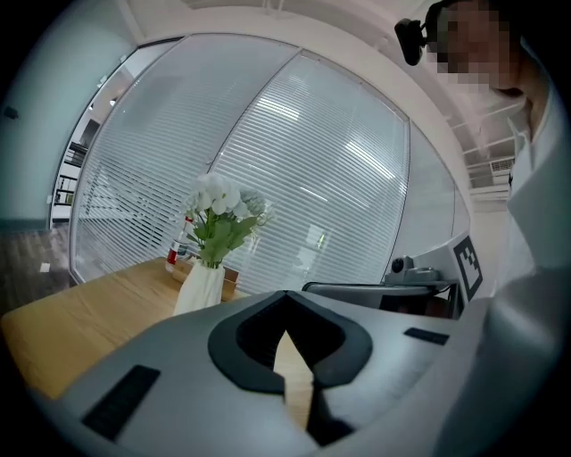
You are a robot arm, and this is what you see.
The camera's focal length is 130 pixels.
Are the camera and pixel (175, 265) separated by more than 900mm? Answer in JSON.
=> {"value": false}
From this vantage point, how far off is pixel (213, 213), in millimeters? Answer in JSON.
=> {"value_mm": 170}
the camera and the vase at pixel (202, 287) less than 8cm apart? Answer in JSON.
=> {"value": false}
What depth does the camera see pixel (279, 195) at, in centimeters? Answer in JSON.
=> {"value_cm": 58.1}
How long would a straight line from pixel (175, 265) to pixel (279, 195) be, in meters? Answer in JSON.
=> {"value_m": 0.489}
